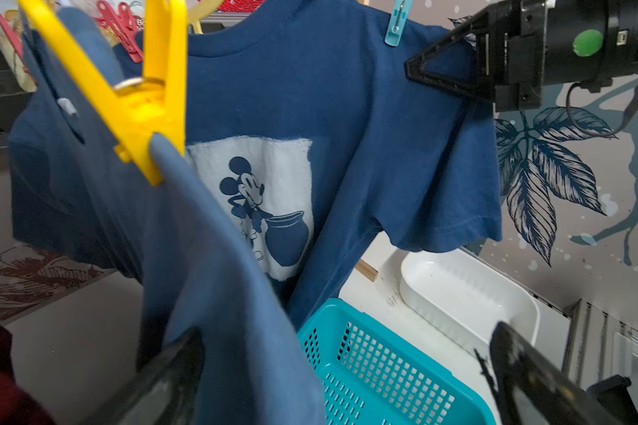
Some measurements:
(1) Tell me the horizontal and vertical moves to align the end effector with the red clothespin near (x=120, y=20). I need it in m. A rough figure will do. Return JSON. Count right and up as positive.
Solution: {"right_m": -0.27, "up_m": 0.09}
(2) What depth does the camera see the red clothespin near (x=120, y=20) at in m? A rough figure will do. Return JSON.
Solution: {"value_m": 0.34}
